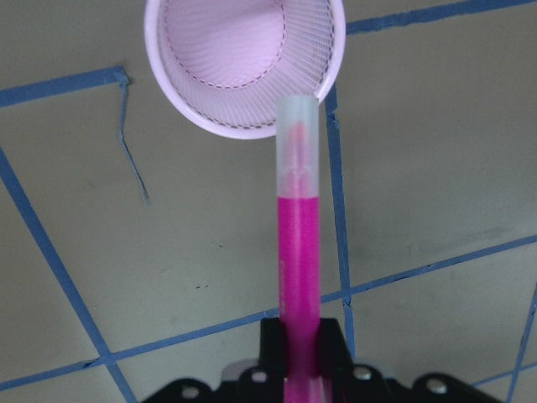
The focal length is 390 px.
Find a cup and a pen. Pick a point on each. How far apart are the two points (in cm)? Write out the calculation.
Cup: at (244, 59), depth ≈ 26.1 cm
Pen: at (298, 243), depth ≈ 14.3 cm
Difference in the image plane ≈ 11.4 cm
Depth difference = 26.1 - 14.3 = 11.8 cm
Total distance = √(difference in the image plane² + depth difference²) = √(11.4² + 11.8²) = 16.4 cm
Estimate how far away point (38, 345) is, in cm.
34.5
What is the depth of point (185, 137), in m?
0.287
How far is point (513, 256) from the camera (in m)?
0.426
